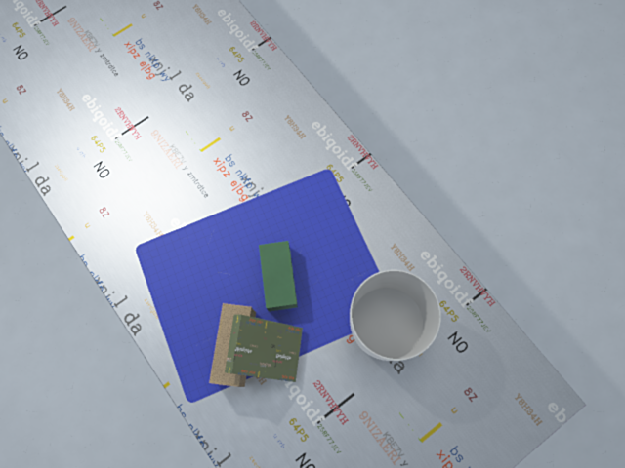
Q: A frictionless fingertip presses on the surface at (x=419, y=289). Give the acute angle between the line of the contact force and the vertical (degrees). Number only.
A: 88
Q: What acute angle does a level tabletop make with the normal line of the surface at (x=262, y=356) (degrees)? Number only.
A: 48
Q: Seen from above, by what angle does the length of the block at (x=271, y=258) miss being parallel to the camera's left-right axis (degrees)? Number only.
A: 82
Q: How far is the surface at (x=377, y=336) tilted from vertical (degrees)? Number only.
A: 90
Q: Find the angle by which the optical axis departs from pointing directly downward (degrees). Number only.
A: 16
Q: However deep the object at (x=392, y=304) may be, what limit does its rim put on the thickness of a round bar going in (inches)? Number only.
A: 6
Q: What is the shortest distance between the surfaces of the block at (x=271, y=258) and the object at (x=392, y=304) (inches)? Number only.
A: 4
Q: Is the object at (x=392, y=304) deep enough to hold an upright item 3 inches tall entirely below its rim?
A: Yes.
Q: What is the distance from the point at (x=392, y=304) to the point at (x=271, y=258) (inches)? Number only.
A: 9
